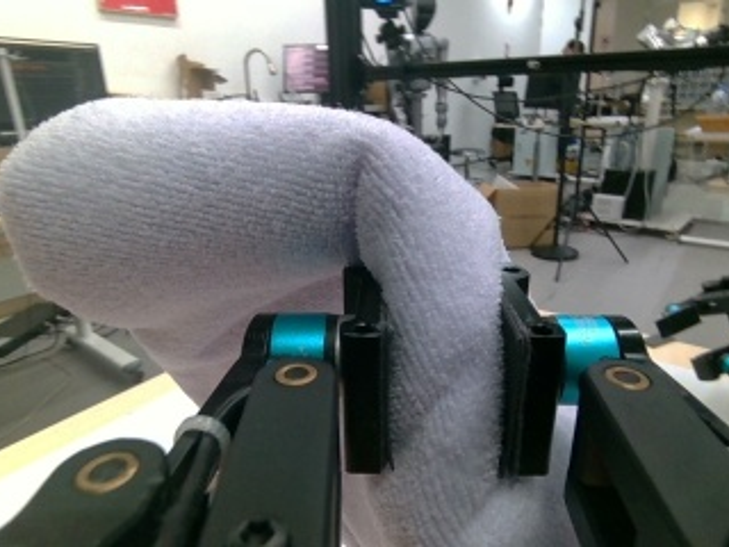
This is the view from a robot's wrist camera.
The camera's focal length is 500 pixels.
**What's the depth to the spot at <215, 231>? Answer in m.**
The camera is 0.092 m from the spot at <215, 231>.

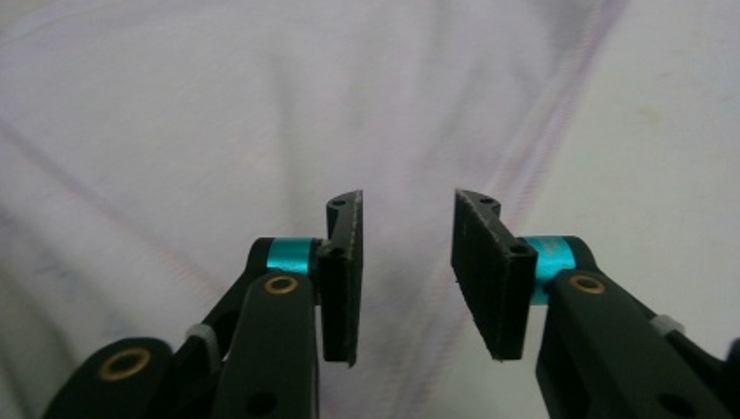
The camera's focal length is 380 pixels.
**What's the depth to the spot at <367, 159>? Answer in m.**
The camera is 0.175 m from the spot at <367, 159>.

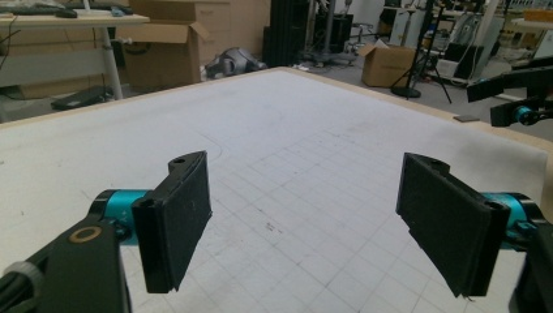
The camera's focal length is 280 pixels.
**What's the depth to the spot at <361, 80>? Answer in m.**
The camera is 2.952 m from the spot at <361, 80>.

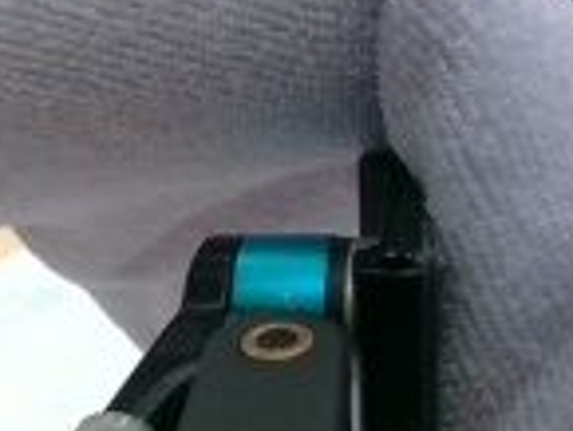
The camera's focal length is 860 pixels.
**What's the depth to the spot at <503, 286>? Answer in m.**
The camera is 0.081 m from the spot at <503, 286>.

